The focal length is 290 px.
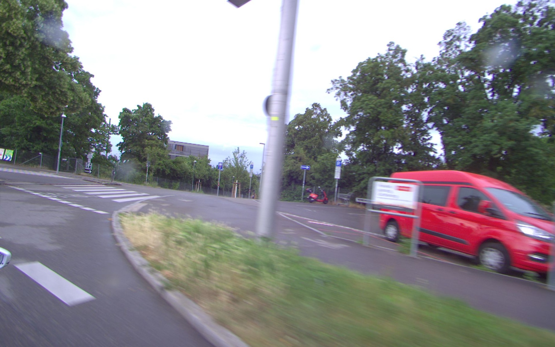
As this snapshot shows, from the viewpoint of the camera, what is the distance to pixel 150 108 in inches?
1848

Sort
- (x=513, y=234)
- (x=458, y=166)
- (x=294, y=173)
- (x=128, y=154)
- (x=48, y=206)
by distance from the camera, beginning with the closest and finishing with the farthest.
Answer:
(x=513, y=234) → (x=48, y=206) → (x=458, y=166) → (x=294, y=173) → (x=128, y=154)

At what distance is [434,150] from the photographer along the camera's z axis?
2320cm

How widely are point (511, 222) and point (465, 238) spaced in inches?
41.3

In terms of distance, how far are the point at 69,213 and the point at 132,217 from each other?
1.90m

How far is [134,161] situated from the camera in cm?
4265

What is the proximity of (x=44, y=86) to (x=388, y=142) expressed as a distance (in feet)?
61.9

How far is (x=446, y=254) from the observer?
8.15m

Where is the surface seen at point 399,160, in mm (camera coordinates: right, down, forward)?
(9379, -1589, 22249)

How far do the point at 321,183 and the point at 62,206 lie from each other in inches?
785

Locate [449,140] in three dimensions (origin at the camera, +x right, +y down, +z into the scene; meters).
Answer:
(10.95, -2.49, 18.25)

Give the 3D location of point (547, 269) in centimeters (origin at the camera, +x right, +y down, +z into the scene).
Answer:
(516, 163, 548)

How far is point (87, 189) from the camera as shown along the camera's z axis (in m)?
14.9

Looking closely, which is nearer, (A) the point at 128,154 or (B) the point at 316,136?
(B) the point at 316,136

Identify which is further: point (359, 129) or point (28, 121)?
point (28, 121)

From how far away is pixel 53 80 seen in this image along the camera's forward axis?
1397cm

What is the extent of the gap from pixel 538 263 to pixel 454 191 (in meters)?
2.36

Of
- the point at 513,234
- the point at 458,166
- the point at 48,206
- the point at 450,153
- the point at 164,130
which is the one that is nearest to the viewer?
the point at 513,234

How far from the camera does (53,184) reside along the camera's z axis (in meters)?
14.9

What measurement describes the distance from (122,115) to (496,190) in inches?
1867

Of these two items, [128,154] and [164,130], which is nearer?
[128,154]

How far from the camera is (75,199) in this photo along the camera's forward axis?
33.6ft

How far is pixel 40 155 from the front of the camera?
2949 centimetres
